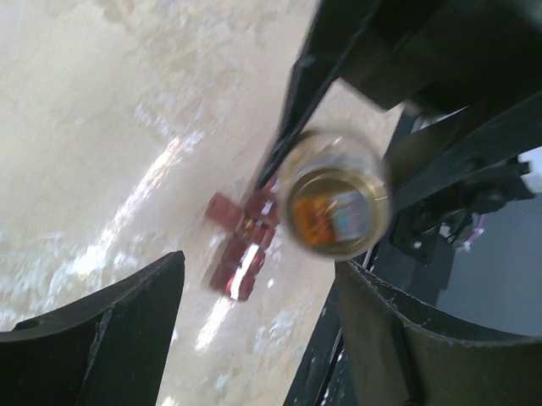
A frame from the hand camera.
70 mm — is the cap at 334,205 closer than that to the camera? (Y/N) N
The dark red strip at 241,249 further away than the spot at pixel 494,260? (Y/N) N
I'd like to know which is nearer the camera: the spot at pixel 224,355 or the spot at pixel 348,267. The spot at pixel 348,267
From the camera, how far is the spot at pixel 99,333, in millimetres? 74 mm
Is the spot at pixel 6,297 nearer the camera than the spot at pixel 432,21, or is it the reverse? The spot at pixel 432,21
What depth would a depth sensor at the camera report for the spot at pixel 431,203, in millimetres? 450 mm
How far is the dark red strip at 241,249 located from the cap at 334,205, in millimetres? 226 mm
